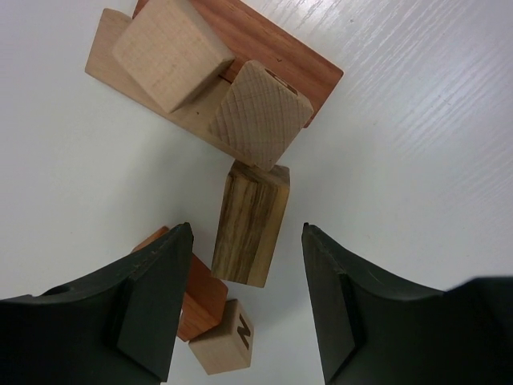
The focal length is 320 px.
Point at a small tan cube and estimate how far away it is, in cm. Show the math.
Pixel: (223, 349)
Endpoints: (198, 360), (251, 325)
Size in pixels = √((251 - 198)² + (360 - 325)²) = 64 px
Physical size ≈ 4.0 cm
Depth = focal length · physical size / size in pixels = 320 · 4.0 / 64 = 20.0 cm
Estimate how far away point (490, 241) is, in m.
0.176
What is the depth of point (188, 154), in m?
0.169
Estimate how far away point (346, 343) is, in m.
0.075
